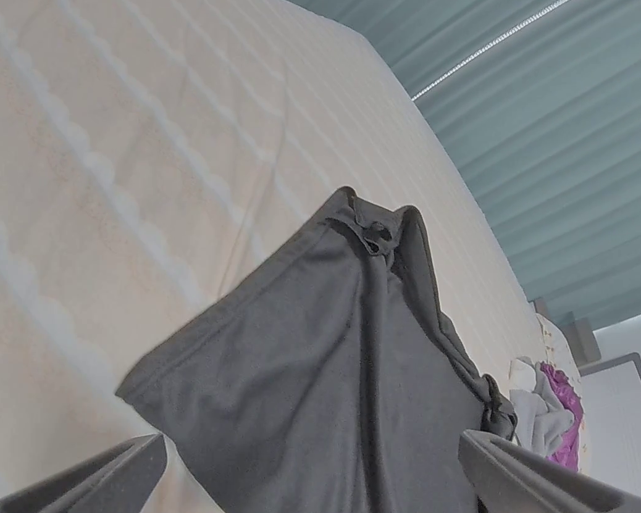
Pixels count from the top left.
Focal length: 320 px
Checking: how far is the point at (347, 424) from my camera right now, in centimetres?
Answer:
22.6 centimetres.
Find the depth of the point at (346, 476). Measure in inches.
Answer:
8.0 inches.
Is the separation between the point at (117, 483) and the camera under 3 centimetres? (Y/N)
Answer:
N.
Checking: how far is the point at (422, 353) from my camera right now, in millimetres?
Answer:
365 millimetres.
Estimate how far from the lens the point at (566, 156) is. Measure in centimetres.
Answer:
129.2 centimetres.
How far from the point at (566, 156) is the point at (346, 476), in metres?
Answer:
1.725 metres.
